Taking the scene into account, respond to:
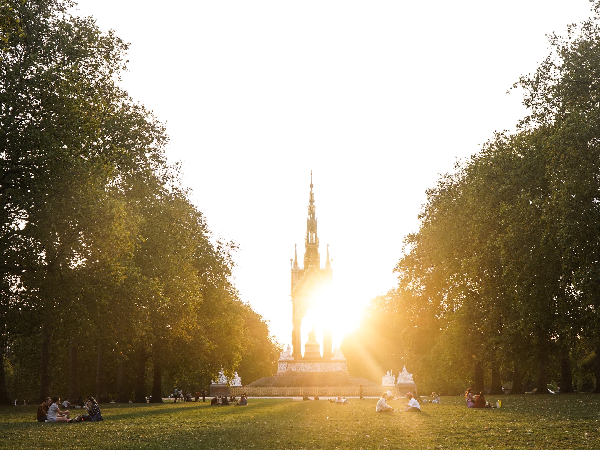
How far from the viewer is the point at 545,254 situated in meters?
22.8

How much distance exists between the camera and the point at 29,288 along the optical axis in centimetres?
2048

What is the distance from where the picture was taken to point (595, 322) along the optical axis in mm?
19206

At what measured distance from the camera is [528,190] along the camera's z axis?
83.1ft

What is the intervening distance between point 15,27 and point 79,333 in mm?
12054

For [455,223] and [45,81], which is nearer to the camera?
[45,81]

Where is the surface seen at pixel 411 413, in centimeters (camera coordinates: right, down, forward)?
(438, 738, 2374)

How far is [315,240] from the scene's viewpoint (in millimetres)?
68733

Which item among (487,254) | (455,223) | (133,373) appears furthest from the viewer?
(133,373)

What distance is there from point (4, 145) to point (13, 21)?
155 inches

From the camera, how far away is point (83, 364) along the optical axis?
52.6 metres

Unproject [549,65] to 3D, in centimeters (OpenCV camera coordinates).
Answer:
(873, -559, 2115)

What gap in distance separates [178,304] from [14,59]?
49.1 ft

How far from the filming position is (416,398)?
106 ft

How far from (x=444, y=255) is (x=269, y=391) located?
20.1m

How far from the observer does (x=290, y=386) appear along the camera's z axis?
5186 centimetres

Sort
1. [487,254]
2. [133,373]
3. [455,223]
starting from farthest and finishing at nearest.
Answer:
[133,373]
[455,223]
[487,254]

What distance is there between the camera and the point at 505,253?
24.3 meters

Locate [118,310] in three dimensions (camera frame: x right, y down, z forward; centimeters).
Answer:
(-675, 318, 2276)

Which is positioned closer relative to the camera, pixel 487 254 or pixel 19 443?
pixel 19 443

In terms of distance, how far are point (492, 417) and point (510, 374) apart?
155 feet

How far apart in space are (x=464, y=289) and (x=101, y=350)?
77.8 ft

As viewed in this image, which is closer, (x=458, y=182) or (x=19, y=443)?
(x=19, y=443)
